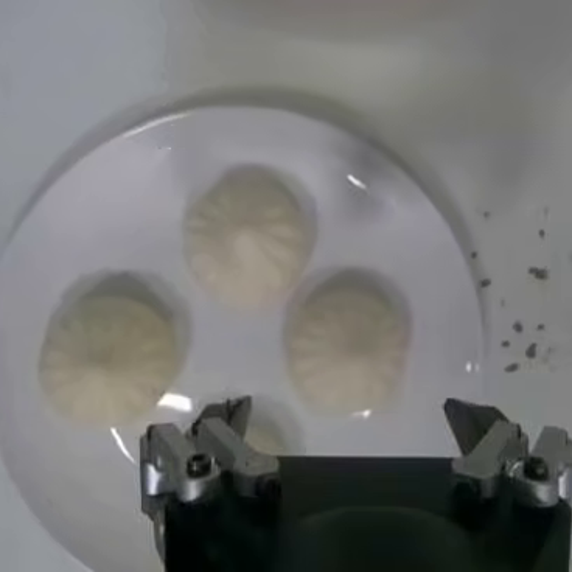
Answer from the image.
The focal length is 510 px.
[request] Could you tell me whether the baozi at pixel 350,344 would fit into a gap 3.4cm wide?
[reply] No
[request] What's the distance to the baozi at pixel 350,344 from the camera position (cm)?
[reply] About 34cm
